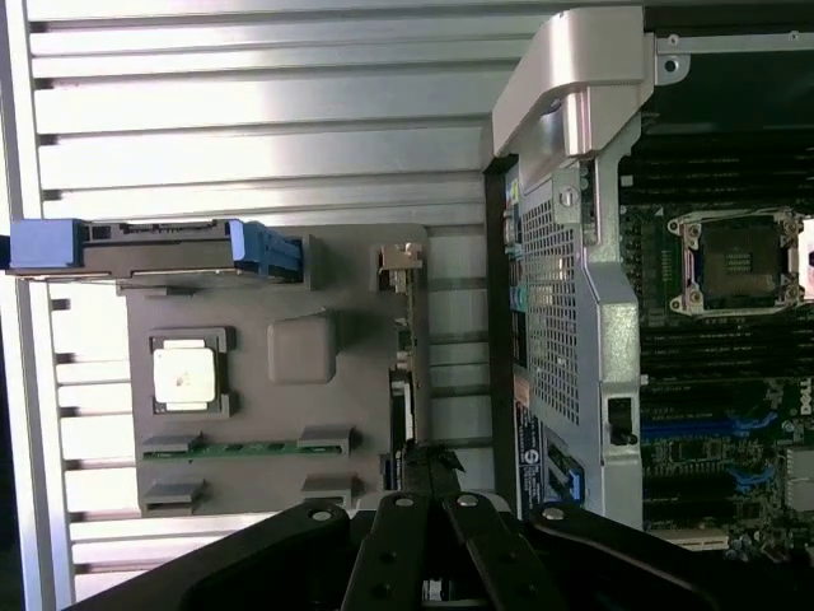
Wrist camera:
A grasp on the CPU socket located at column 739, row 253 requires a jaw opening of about 3 in.
